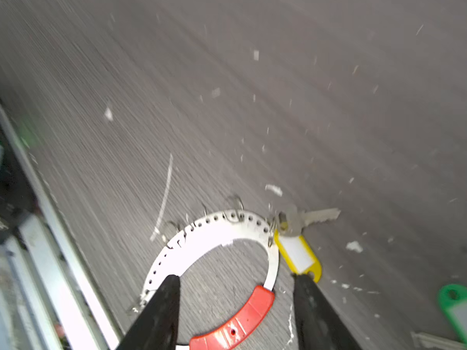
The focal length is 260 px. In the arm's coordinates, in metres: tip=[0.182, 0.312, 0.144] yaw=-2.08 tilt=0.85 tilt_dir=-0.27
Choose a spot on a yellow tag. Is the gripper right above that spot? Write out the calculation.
Yellow tag: at (302, 262)
Spot straight below the gripper: (277, 261)
Gap right in the picture ≈ 0.020 m
Gap up in the picture ≈ -0.001 m
Picture right, in the arm's axes = (cos(yaw), sin(yaw)) = (cos(-2.08), sin(-2.08)) = (-0.487, -0.873)
Picture up, in the arm's axes = (-sin(yaw), cos(yaw)) = (0.873, -0.487)
Move = gap right × picture right + gap up × picture up = 0.020 × (-0.487, -0.873) + (-0.001) × (0.873, -0.487) = (-0.011, -0.017) m
Goal = tip + move = (0.182, 0.312) + (-0.011, -0.017) = (0.171, 0.295) m
Length of the move = √((-0.011)² + (-0.017)²) = 0.02025 m
Lined up (within 0.02 m)? 0.02025 ≥ 0.02, so no
